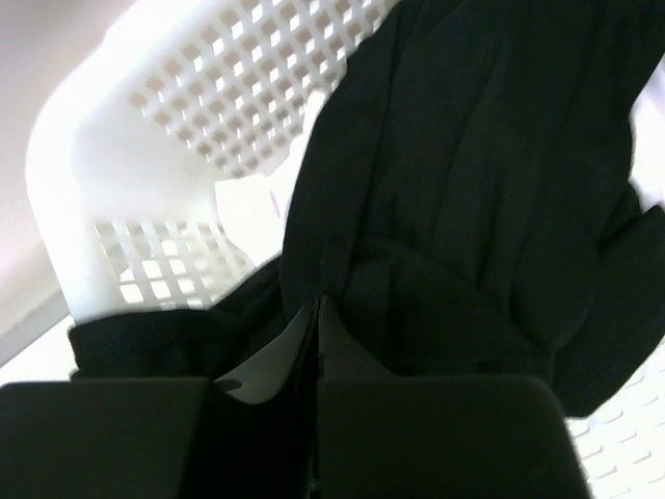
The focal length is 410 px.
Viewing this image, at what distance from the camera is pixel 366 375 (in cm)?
8.0

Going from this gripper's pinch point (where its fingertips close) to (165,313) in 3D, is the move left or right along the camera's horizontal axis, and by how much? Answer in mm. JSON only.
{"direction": "left", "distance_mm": 55}

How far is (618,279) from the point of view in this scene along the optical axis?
0.15m

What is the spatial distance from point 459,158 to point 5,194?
224 mm

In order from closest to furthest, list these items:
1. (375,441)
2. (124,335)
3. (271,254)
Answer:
(375,441)
(124,335)
(271,254)

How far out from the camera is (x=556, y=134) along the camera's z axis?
0.15 metres

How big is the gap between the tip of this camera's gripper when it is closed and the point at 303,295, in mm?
9

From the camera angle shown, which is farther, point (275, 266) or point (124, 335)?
point (275, 266)

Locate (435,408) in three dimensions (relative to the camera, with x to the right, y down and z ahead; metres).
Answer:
(0.008, 0.012, 0.032)

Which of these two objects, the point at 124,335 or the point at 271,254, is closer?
the point at 124,335

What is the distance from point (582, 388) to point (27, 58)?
0.806 feet

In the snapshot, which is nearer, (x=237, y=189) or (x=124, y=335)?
(x=124, y=335)

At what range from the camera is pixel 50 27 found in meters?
0.15

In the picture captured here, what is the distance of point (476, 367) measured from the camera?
0.14 metres

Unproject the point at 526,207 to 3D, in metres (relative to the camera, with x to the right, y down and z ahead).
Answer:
(0.068, -0.016, 0.145)

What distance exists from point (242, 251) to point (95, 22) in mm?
117

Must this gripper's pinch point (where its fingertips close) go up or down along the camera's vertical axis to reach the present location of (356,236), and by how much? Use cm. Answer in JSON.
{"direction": "up", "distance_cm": 2.6}

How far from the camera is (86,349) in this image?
13.9cm

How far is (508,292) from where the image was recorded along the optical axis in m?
0.14

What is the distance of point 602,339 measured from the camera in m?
0.15

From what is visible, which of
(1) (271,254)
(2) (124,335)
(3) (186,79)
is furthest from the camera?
(1) (271,254)

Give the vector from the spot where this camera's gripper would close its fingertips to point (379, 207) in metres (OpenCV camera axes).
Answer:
(0.023, -0.037, 0.012)

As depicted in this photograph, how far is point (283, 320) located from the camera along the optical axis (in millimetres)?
165

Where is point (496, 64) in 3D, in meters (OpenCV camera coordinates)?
(0.061, -0.071, 0.154)

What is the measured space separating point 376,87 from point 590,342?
131 millimetres

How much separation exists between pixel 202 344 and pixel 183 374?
0.01m

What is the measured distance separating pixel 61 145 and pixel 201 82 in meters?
0.06
